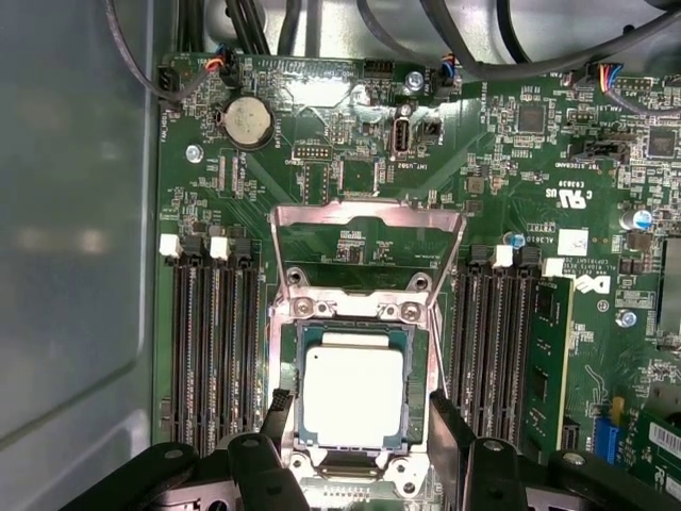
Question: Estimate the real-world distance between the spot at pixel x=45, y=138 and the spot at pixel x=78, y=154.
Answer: about 0.6 in

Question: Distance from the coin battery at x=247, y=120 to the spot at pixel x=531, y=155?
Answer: about 4.9 in

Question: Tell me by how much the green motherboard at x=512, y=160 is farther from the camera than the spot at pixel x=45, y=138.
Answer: about 2.7 in

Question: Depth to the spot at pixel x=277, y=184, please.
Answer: about 7.3 in

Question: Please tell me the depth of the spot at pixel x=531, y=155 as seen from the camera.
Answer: about 7.3 in

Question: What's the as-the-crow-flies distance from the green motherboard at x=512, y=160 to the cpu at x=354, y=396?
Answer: about 4.9 in

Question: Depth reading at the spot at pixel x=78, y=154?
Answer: about 5.2 in

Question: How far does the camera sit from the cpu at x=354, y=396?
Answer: about 7.2 in

